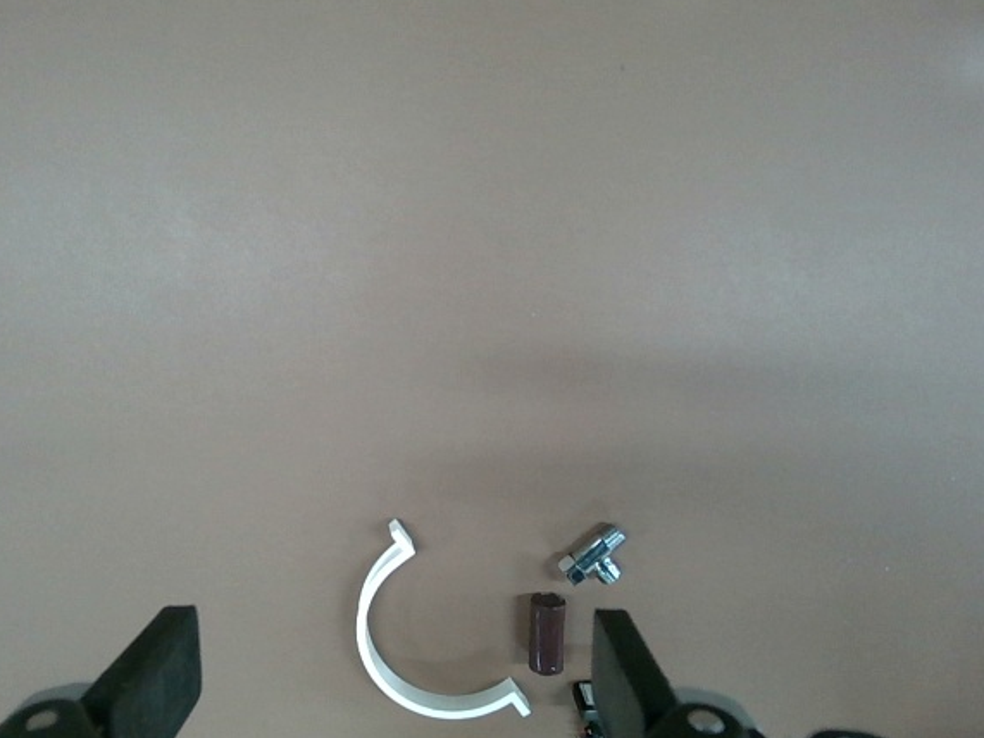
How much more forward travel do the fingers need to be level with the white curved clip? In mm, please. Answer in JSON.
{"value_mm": 379}
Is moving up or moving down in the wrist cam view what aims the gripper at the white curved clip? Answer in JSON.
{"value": "down"}
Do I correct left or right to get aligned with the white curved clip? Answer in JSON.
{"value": "right"}
